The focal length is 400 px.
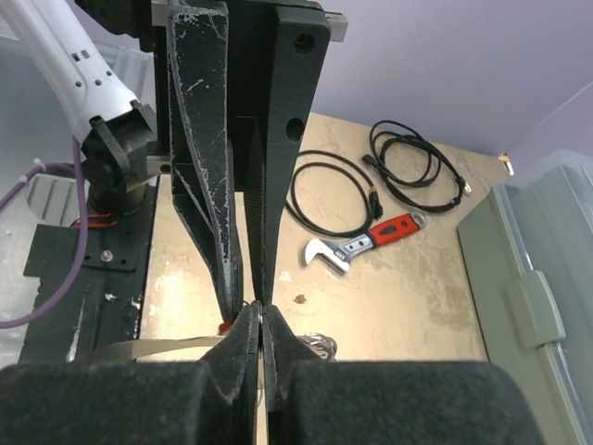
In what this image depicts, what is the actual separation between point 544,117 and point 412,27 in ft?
1.294

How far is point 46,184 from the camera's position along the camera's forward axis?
47.9 cm

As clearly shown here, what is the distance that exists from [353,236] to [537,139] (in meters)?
0.525

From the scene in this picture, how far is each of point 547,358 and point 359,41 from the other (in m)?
0.527

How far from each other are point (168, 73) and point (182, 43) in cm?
3.1

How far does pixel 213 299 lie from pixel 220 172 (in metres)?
0.362

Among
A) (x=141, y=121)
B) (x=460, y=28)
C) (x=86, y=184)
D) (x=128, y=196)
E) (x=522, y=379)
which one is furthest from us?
(x=460, y=28)

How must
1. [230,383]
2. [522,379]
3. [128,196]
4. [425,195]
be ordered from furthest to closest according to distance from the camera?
1. [425,195]
2. [128,196]
3. [230,383]
4. [522,379]

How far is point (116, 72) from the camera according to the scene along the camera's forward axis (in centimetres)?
61.8

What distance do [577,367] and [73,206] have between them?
0.637m

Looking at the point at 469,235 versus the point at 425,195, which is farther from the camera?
the point at 425,195

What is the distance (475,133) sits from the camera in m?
0.872

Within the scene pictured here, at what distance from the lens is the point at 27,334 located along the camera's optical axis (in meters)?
0.389

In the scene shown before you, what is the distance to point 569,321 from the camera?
51.3 centimetres

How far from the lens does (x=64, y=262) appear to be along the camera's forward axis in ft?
1.442

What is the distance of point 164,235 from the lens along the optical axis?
51.4 cm

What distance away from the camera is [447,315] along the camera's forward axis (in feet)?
2.045

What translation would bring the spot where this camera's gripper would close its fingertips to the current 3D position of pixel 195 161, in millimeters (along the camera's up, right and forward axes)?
(62, -27, 12)

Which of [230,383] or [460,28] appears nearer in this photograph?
[230,383]

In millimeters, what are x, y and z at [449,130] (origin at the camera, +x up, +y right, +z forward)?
(190, 313, 854)

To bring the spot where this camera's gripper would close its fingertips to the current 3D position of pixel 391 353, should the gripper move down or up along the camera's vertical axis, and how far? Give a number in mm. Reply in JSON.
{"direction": "down", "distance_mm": 140}

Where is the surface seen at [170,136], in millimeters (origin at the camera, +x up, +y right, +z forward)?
(40, -58, 183)

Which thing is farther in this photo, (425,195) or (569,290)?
(425,195)

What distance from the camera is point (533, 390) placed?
3.3 cm

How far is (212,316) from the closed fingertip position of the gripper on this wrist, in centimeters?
35.8

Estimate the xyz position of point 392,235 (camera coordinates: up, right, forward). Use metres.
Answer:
(-0.021, 0.149, 0.646)

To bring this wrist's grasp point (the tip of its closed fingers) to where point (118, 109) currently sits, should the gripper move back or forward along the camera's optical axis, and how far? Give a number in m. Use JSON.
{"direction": "forward", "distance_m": 0.251}
